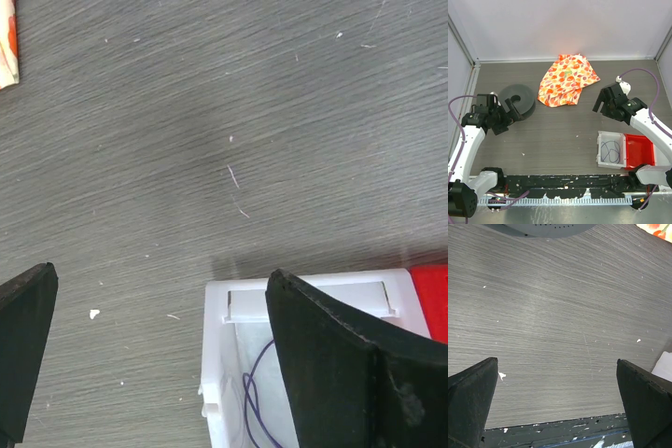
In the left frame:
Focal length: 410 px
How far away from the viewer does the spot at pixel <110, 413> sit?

328mm.

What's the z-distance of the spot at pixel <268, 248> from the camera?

285mm.

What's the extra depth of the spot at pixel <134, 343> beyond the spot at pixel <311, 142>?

44mm.

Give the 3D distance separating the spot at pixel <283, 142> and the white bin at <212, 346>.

136mm.

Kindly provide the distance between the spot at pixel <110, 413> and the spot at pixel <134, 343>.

72mm.

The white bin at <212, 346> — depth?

237mm.

